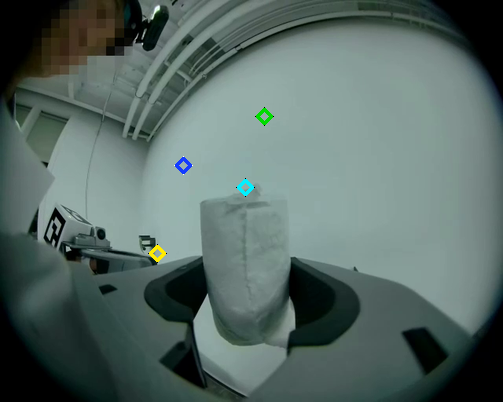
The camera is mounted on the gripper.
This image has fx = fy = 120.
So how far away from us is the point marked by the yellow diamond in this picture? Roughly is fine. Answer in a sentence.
It's about 727 millimeters away.
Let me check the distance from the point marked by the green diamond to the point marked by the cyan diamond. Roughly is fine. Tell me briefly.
~281 millimeters
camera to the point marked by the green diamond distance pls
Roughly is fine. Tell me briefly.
395 millimeters, roughly.
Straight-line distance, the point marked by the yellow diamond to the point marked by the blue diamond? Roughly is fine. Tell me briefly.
Estimated: 712 millimeters.
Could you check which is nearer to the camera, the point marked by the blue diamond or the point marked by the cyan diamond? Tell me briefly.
Going with the point marked by the cyan diamond.
